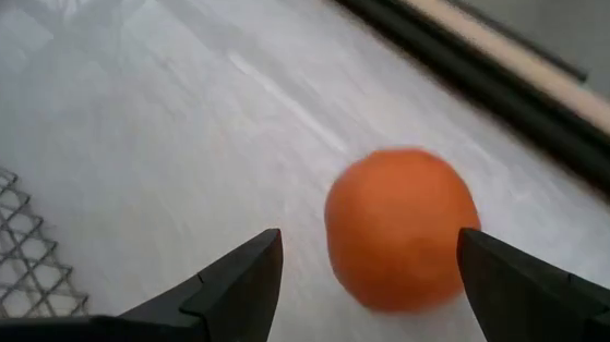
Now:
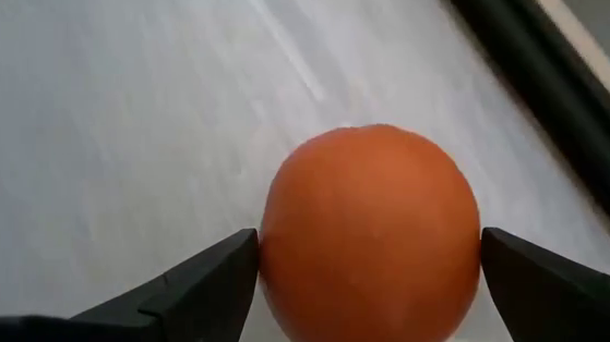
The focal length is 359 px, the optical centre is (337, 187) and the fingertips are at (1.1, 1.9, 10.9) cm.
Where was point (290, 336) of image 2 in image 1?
[354, 296]
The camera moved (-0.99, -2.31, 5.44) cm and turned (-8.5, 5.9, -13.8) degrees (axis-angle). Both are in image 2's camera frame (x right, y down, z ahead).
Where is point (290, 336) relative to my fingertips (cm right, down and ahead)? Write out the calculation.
Same point in image 1: (354, 296)
Lens distortion: small
Without the rotation = (354, 296) rotated by (8.5, -5.9, 13.8) degrees = (298, 237)
Shift in y = 237 - 336 = -99 px
Pixels from centre = 237 - 187 = 50 px
Depth = (focal length * move down - pixels from centre * move ahead) / shift = (359 * (-2.31) - 50 * 5.44) / (-99) = (-829.29 - 272) / (-99) = -1101.29 / (-99) = 11.1 cm
Right of the camera = (x - centre x) * depth / focal length = (290 - 337) * 11.1 / 359 = -1.5 cm
Down from the camera = (y - centre y) * depth / focal length = (336 - 187) * 11.1 / 359 = 4.6 cm
From the fingertips = (right, down, depth) - fingertips = (-1.5, 4.6, 11.1) - (1.1, 1.9, 10.9) = (-2.6, 2.7, 0.2) cm
Between the fingers? no
